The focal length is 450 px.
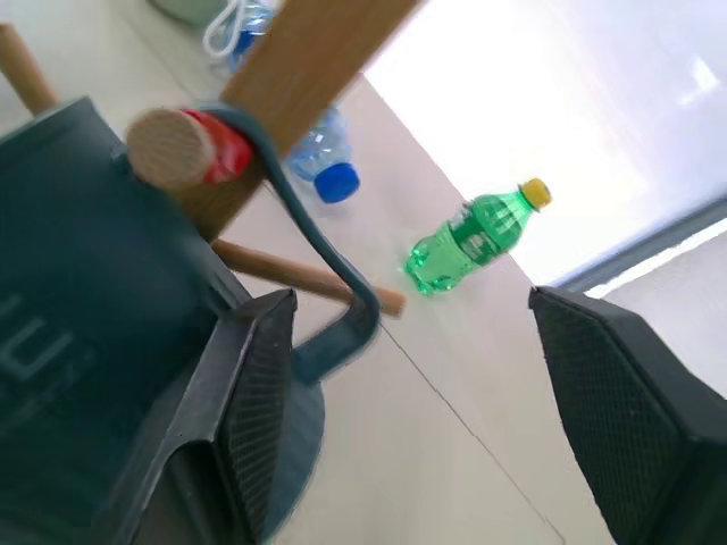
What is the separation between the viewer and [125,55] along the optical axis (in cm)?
36.1

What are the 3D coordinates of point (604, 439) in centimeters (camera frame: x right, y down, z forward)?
(4.0, 2.7, 7.2)

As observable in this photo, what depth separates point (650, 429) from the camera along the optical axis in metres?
0.06

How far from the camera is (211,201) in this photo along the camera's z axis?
0.351 ft

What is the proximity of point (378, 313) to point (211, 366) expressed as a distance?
0.06m

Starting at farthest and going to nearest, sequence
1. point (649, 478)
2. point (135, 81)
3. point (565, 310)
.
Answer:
1. point (135, 81)
2. point (565, 310)
3. point (649, 478)

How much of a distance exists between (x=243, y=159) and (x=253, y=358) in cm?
4.5

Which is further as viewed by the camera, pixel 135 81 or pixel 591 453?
pixel 135 81

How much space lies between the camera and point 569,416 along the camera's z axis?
86 mm

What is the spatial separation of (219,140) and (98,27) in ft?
1.22

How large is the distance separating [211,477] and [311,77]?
0.08m

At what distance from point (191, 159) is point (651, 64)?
823mm

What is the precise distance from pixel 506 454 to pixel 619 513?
0.39 m

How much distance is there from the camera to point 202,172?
8.4 cm

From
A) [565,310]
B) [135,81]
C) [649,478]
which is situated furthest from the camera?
[135,81]

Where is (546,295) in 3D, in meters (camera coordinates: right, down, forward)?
(0.040, 0.005, 0.094)

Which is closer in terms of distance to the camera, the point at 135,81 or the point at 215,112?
the point at 215,112

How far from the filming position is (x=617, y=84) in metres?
0.70

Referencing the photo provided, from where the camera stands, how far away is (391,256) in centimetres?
49.3

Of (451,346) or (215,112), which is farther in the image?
(451,346)

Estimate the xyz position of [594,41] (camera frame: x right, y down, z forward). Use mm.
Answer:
(365, -356, 684)

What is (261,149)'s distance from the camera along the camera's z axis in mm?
99

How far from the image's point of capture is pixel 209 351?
0.07 meters
